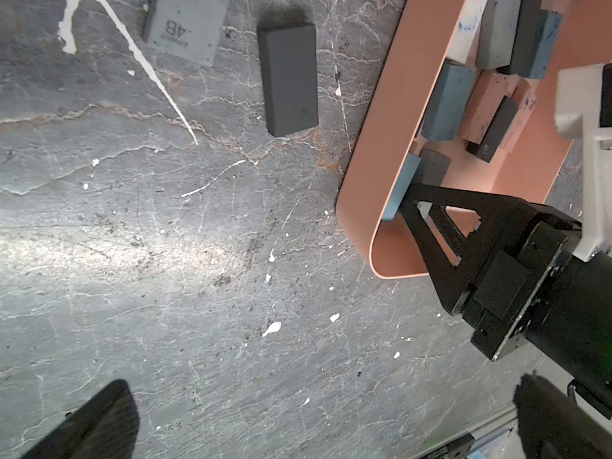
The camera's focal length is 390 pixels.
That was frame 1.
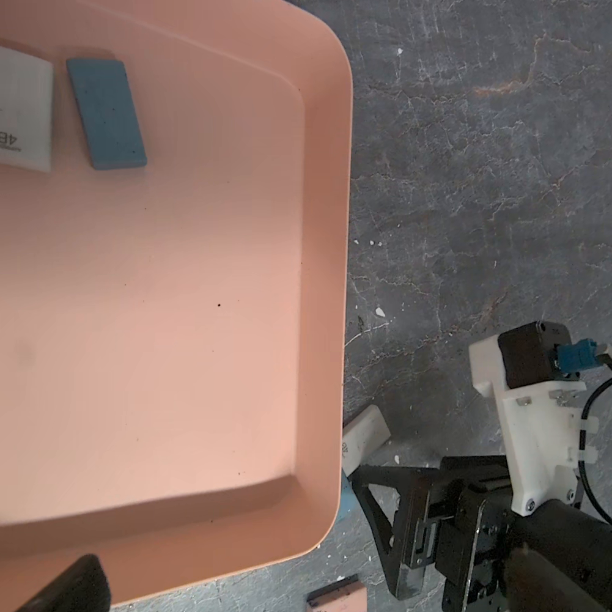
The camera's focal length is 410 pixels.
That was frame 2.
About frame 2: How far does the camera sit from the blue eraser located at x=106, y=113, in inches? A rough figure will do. 8in.
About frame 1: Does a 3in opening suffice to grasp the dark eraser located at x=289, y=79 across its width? Yes.
